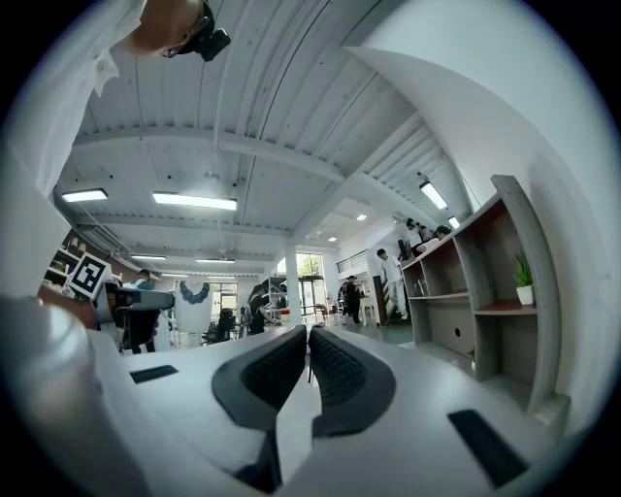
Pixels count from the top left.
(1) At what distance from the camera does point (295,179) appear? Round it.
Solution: 2.1 m.
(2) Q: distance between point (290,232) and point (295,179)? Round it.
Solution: 1.7 m.
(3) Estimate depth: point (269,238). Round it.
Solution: 3.6 m.
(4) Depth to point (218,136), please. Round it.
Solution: 1.2 m.
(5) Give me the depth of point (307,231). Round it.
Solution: 3.2 m.
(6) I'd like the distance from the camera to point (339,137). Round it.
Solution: 1.5 m.
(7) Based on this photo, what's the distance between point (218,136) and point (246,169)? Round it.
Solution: 0.6 m.
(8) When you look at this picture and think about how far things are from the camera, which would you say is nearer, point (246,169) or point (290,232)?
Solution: Point (246,169).
